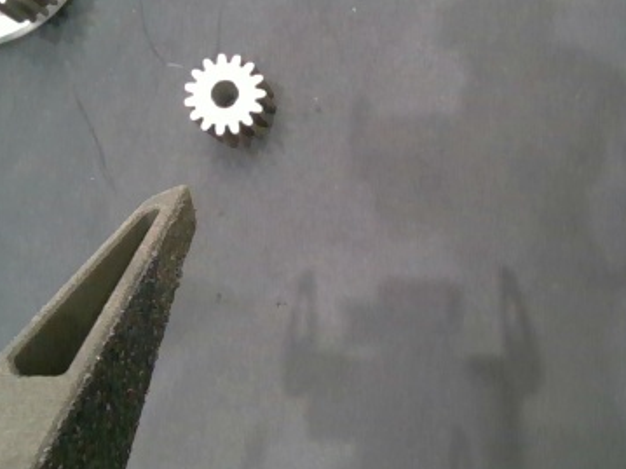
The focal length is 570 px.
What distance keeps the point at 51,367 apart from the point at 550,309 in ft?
0.834

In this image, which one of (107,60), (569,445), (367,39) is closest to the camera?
(569,445)

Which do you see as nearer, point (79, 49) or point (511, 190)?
point (511, 190)

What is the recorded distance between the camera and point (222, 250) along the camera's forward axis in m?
0.312

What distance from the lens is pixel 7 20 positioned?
0.333 metres

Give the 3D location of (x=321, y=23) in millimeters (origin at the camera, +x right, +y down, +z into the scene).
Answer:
(5, -117, 313)

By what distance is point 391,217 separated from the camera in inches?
11.78

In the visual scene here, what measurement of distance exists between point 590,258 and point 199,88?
0.719 ft

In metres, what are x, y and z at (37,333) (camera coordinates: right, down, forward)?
(-0.040, 0.015, 0.086)

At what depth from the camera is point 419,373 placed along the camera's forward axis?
11.46 inches

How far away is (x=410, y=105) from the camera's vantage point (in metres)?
0.302

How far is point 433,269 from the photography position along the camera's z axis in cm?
29.4

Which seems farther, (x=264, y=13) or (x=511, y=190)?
(x=264, y=13)

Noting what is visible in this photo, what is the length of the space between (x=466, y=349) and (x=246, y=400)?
4.67 inches

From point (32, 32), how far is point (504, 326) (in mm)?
313

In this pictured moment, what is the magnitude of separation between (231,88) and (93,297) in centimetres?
22.1

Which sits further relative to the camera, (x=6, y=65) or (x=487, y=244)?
(x=6, y=65)

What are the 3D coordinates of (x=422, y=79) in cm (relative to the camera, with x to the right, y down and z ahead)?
(6.0, -8.4, 30.2)

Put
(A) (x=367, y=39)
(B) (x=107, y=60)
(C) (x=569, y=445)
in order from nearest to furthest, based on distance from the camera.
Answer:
1. (C) (x=569, y=445)
2. (A) (x=367, y=39)
3. (B) (x=107, y=60)

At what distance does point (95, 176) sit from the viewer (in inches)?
12.87

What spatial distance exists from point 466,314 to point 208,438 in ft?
0.496

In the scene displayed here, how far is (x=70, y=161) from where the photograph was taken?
33.0 cm

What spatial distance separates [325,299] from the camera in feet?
0.990
